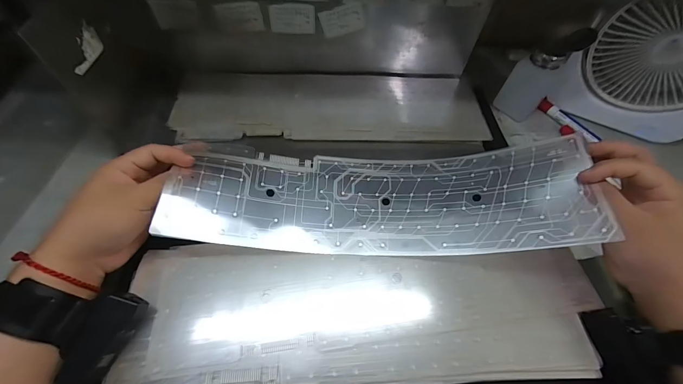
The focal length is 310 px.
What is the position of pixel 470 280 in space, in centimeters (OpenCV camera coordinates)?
(12.8, 8.8, 30.7)

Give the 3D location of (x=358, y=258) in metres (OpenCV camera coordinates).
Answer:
(0.017, 0.067, 0.310)

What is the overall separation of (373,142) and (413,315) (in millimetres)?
231

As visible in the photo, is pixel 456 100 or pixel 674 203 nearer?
pixel 674 203

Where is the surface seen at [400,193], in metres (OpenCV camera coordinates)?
(0.066, 0.002, 0.341)

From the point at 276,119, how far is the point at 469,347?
35.4 cm

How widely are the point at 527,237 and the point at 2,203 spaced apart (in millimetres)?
587

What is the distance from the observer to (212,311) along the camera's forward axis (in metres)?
0.279

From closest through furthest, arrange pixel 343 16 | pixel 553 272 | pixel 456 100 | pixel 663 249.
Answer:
1. pixel 663 249
2. pixel 553 272
3. pixel 343 16
4. pixel 456 100

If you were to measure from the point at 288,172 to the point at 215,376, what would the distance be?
0.654 feet

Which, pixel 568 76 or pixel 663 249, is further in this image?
pixel 568 76

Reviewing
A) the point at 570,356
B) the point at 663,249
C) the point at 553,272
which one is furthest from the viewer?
the point at 553,272

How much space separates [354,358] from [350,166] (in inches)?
7.67

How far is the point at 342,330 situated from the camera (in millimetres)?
274

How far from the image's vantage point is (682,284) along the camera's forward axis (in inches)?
9.41

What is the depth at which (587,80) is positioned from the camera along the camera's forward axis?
44.7 cm

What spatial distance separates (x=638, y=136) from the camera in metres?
0.483

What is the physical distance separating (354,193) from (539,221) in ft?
0.589

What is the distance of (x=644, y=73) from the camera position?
41.7 centimetres

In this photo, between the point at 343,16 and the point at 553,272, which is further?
the point at 343,16

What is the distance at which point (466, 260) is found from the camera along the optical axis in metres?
0.316

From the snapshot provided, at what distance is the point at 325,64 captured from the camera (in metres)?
0.481

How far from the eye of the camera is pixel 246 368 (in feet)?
0.849
